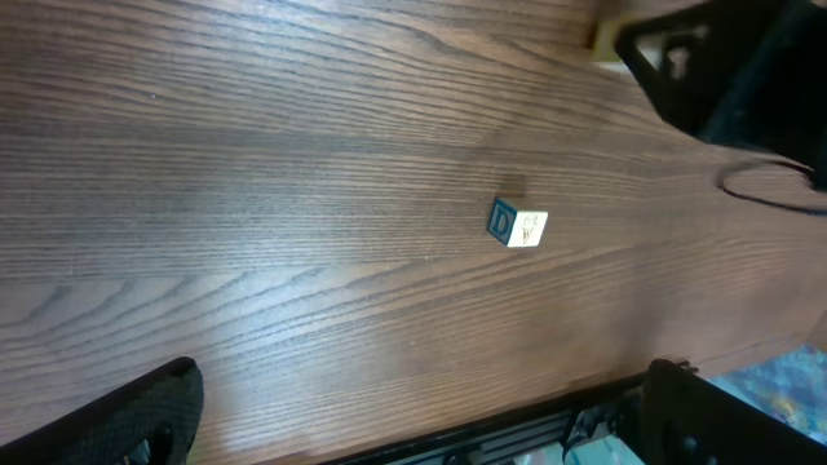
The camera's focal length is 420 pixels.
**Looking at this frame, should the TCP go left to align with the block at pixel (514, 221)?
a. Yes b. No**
b.

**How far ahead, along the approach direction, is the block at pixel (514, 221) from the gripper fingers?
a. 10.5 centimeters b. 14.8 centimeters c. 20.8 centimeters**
c.

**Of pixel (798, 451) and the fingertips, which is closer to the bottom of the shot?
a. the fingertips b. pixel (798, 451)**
b.

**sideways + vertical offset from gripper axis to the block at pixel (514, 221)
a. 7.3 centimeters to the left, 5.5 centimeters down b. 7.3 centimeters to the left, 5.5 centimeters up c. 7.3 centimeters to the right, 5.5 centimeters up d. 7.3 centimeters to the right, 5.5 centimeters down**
d.

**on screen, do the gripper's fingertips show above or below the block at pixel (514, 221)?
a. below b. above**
a.

